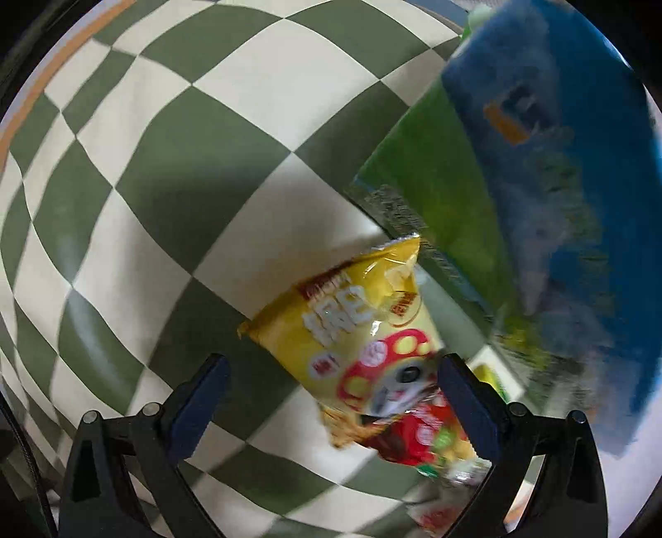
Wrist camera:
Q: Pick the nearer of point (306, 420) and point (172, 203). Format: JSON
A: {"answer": "point (172, 203)"}
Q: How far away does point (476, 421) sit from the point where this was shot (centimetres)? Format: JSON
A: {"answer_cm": 6.8}
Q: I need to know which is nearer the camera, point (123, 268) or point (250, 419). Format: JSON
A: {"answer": "point (123, 268)"}
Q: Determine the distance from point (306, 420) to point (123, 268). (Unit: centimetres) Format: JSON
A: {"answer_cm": 14.1}
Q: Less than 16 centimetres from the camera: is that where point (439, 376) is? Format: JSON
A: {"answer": true}
